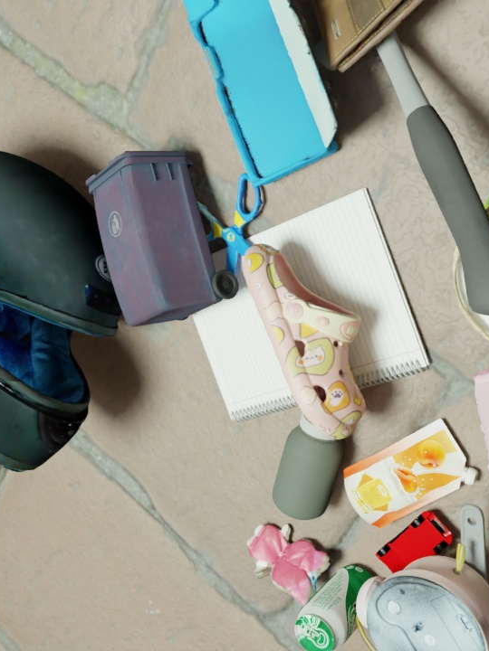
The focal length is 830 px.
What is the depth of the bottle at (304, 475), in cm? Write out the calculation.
Endpoints: (314, 428), (286, 515)
Real size ≈ 9.2 cm
Apparent size = √((314 − 286)² + (515 − 428)²) = 91 px
Distance from the camera = focal length × real size ÷ apparent size = 830 × 9.2 ÷ 91 = 83.9 cm
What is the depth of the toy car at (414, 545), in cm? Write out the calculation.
Endpoints: (389, 570), (444, 522)
Real size ≈ 7.1 cm
Apparent size = √((444 − 389)² + (570 − 522)²) = 73 px
Distance from the camera = focal length × real size ÷ apparent size = 830 × 7.1 ÷ 73 = 80.7 cm
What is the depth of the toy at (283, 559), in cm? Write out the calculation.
Endpoints: (254, 529), (323, 573)
Real size ≈ 8.8 cm
Apparent size = √((323 − 254)² + (573 − 529)²) = 82 px
Distance from the camera = focal length × real size ÷ apparent size = 830 × 8.8 ÷ 82 = 89.1 cm
